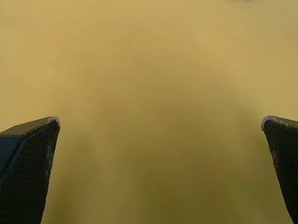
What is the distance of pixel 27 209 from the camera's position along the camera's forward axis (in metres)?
0.07

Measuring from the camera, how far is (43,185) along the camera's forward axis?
3.32 inches

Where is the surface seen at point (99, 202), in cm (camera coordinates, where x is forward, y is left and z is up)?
(10.4, 1.8, -3.2)

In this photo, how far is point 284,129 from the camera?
0.302ft

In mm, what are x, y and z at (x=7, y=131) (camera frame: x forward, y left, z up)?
(77, 38, -5)

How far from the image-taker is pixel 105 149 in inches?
4.52

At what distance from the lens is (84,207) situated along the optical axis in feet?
0.34

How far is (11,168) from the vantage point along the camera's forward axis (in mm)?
65

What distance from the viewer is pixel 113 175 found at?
0.11m

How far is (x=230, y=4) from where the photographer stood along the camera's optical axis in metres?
0.18

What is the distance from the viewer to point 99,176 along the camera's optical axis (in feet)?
0.36
